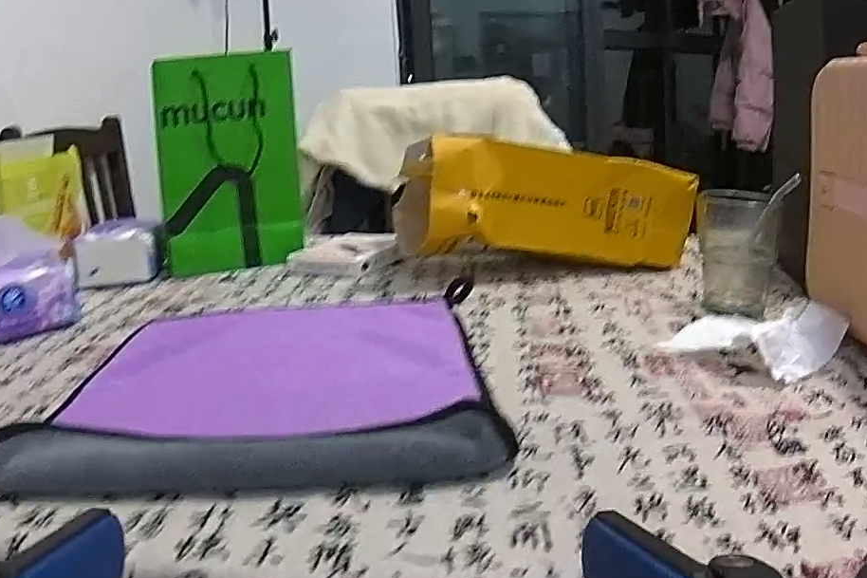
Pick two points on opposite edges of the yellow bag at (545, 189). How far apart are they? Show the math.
Actual span ≈ 11.1 cm
Edges: (542, 253), (548, 149)
Span in pixels = √((548 - 542)² + (253 - 149)²) = 104 px
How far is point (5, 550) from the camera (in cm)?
30.6
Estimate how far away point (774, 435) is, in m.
0.37
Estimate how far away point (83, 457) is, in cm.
35.7
